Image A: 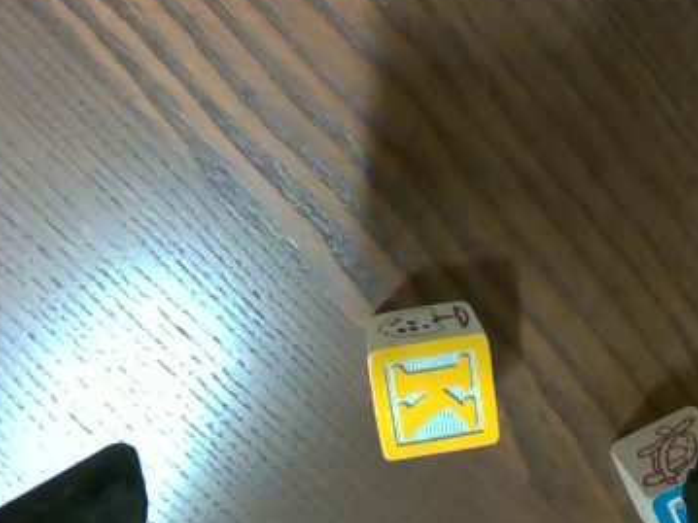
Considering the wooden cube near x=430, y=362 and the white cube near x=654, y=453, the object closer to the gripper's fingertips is the wooden cube.
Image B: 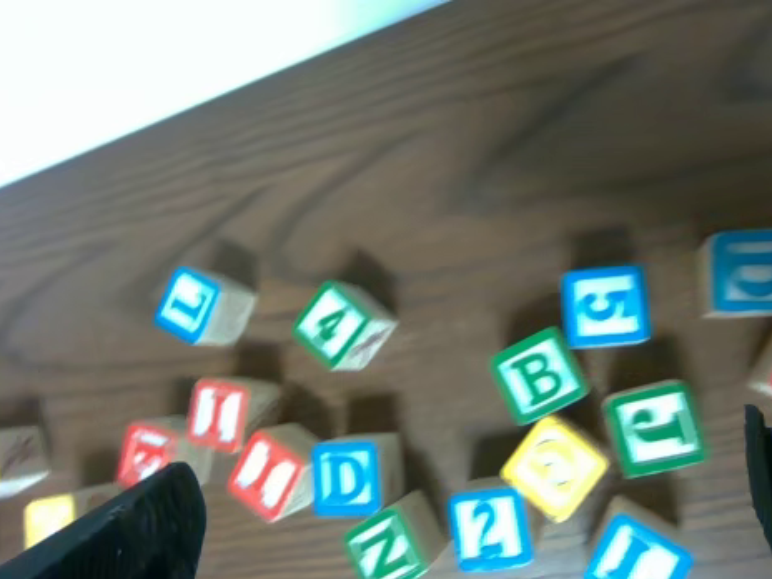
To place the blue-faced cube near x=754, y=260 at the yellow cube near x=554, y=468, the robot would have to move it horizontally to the left in the image.
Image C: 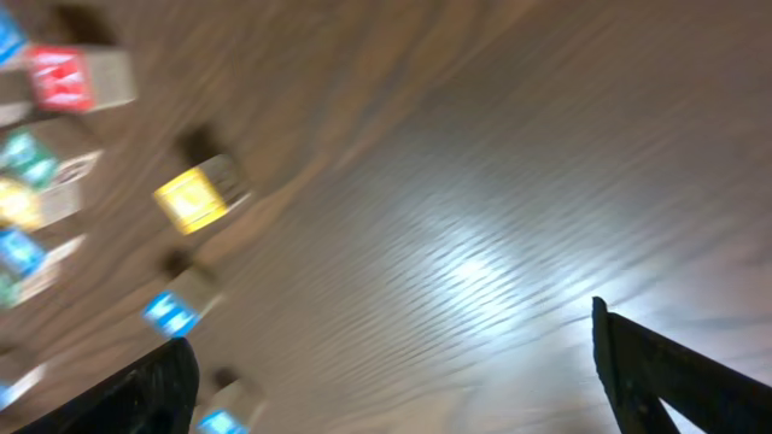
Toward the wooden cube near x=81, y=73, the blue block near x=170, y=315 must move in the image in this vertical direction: up.
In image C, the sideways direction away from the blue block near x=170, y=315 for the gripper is right.
